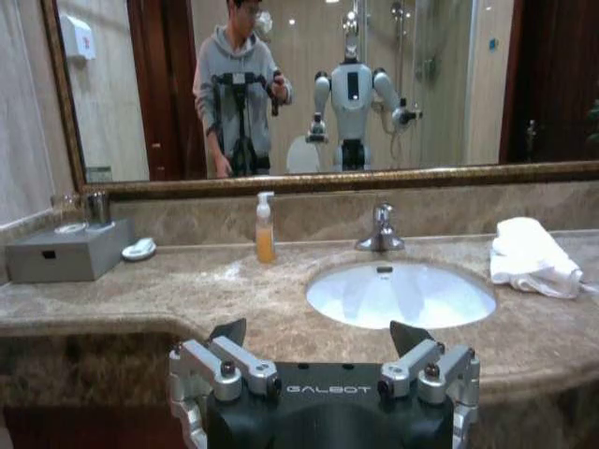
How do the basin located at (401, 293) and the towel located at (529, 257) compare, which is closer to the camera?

The towel sits closer.

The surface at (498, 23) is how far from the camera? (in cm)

Depth: 177.1 cm.

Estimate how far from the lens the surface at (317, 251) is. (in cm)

Approximately 78.9 cm.

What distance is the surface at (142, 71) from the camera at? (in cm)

Approximately 167.5 cm.

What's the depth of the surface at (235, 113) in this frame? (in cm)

About 150.9 cm from the camera.

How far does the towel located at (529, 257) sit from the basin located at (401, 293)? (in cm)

~26.3 cm

